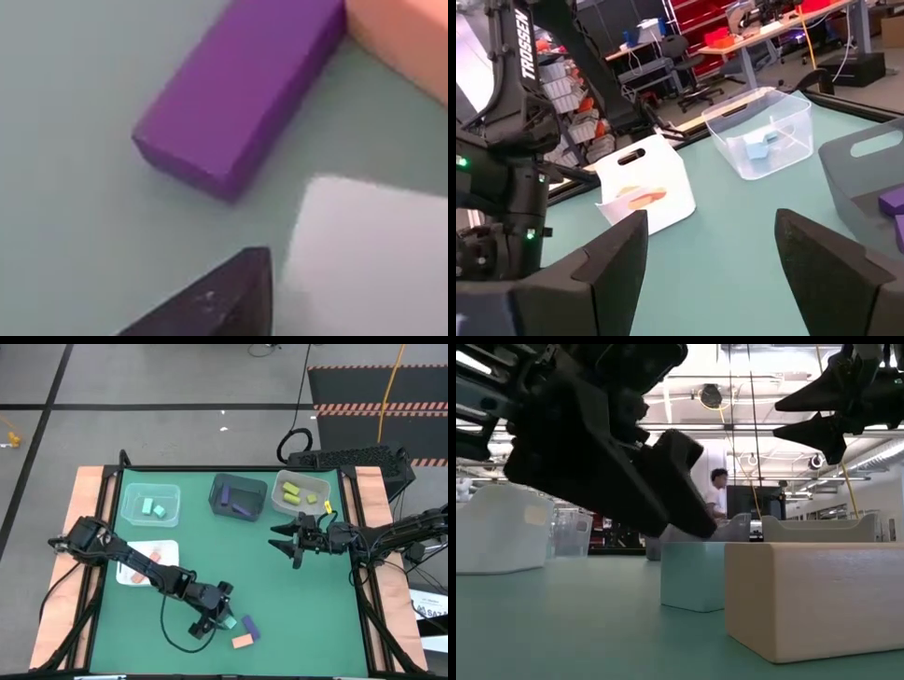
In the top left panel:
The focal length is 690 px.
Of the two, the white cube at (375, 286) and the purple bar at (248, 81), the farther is the purple bar.
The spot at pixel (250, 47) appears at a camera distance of 6.1 inches.
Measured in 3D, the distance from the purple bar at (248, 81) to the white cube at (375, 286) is 2.4 inches.
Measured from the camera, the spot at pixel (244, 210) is 6.0 inches away.
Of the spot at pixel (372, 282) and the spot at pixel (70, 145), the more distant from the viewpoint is the spot at pixel (70, 145).
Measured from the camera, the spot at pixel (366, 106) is 6.2 inches away.
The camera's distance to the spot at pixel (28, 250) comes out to 6.2 inches.
